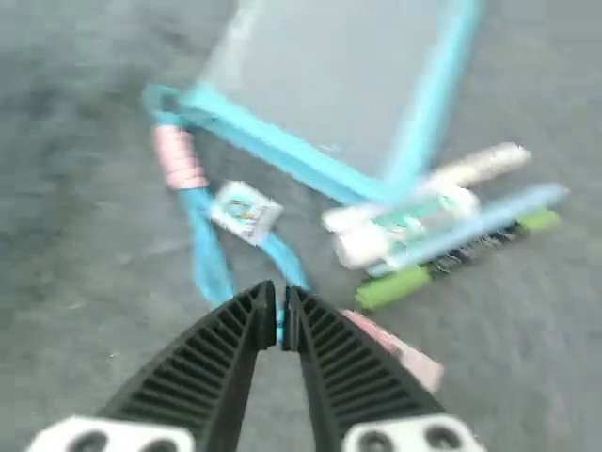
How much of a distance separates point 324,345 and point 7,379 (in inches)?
6.76

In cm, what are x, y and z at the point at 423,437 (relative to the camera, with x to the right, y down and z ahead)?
(2.0, 3.7, 7.4)

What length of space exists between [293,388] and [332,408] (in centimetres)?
14.2

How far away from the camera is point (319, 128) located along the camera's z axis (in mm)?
245

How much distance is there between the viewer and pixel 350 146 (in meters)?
0.247

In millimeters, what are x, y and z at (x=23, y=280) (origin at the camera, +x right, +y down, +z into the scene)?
(-137, 26, 203)

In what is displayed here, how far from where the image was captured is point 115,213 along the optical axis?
21.5 cm

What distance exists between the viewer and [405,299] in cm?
23.8

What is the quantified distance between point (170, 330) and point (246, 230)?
6.3cm

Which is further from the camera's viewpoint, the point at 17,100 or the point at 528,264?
the point at 528,264

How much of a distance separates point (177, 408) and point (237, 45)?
21.5cm

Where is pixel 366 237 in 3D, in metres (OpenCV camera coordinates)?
(0.030, 0.006, 0.225)

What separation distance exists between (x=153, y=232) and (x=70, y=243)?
0.129 ft

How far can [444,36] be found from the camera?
0.915 feet

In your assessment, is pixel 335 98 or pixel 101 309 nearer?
pixel 101 309

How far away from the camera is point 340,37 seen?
260 millimetres

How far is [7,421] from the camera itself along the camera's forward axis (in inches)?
7.57

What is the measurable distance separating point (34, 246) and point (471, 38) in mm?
288

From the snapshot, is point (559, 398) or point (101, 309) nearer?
point (101, 309)

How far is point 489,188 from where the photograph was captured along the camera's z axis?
26.5 centimetres

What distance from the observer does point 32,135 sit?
0.704ft
